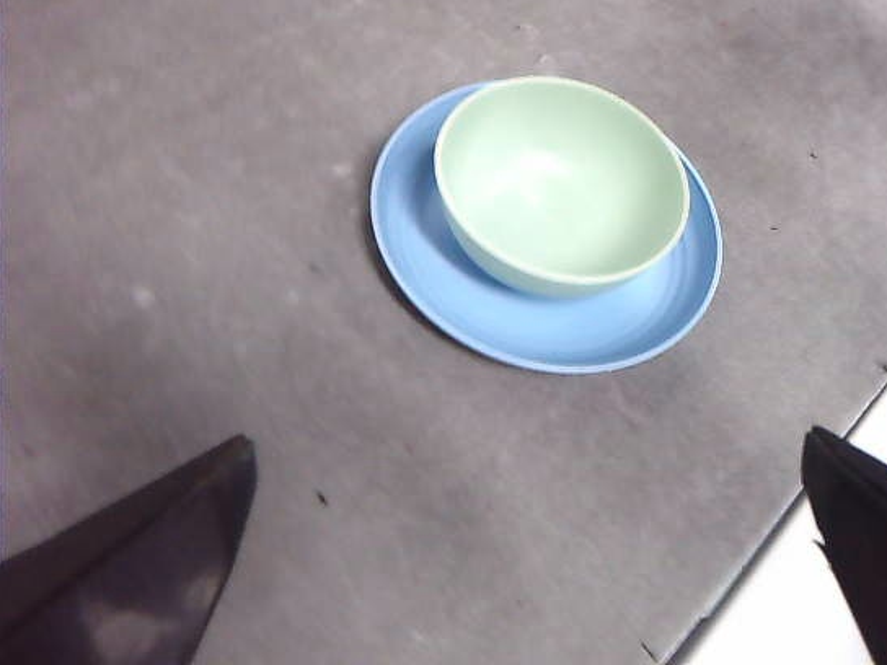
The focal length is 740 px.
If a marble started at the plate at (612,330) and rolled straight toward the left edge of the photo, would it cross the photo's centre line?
yes
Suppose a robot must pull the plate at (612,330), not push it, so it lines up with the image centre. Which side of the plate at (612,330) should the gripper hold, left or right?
left
